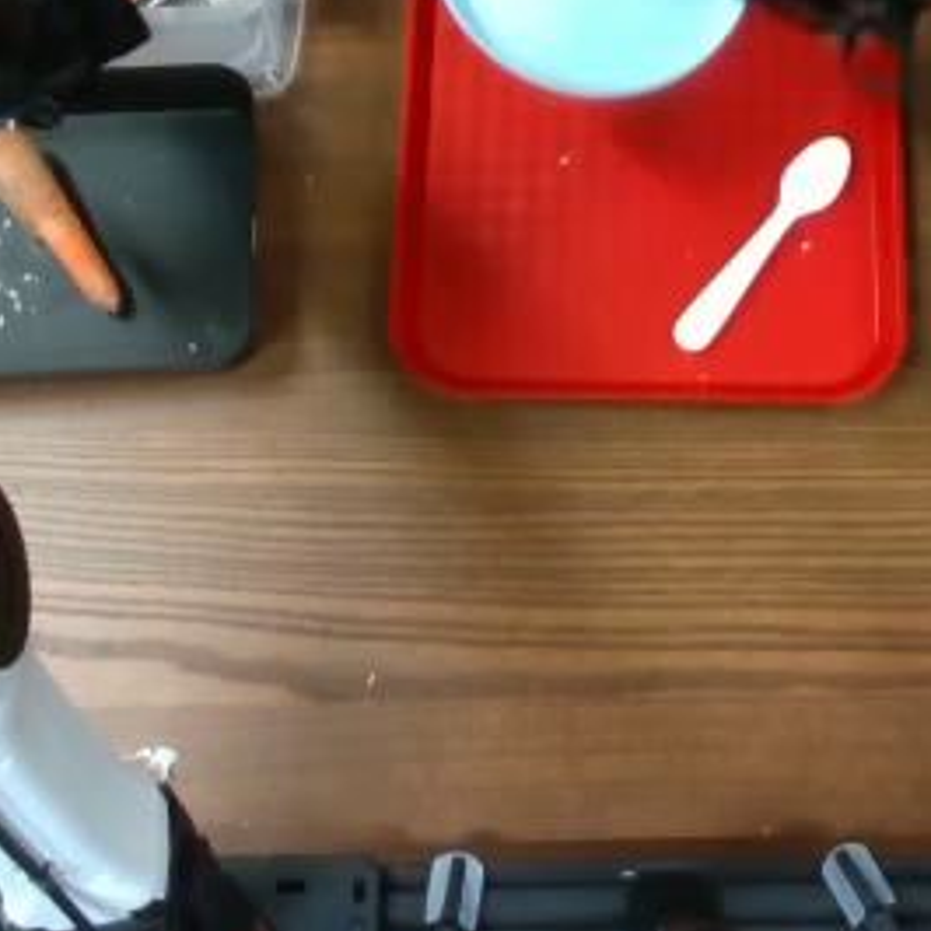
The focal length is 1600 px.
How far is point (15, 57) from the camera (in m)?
0.726
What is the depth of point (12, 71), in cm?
73.6
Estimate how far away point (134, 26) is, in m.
0.786
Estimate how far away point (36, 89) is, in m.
0.764
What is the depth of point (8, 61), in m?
0.722
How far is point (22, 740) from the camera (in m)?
0.566
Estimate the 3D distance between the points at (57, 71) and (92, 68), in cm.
2.1
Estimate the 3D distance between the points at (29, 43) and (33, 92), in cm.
3.5
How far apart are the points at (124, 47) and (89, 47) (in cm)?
2.5
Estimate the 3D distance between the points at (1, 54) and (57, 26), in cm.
5.6
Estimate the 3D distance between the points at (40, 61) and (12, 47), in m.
0.046
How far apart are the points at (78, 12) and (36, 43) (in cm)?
2.8
